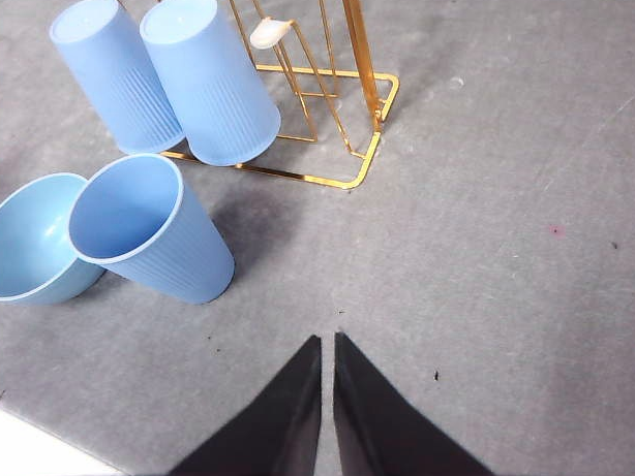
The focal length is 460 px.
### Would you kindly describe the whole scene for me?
A gold wire rack stands on a grey, speckled surface, with two blue ribbed cups placed upside down on it. Another blue cup and a light blue bowl are on the surface nearby. The dark fingers of a gripper reach in from the bottom edge, and the right side of the surface is mostly clear.

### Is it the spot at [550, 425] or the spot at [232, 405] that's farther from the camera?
The spot at [232, 405]

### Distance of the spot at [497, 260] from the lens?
33 centimetres

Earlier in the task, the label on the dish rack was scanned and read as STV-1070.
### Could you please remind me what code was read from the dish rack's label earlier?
The code read from the label earlier was STV-1070.

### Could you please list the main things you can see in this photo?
Blue cups, blue bowl, gold wire rack, gripper fingers

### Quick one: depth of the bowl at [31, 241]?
44 centimetres

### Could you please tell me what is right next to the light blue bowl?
A blue ribbed cup is right next to the bowl, on its right side.

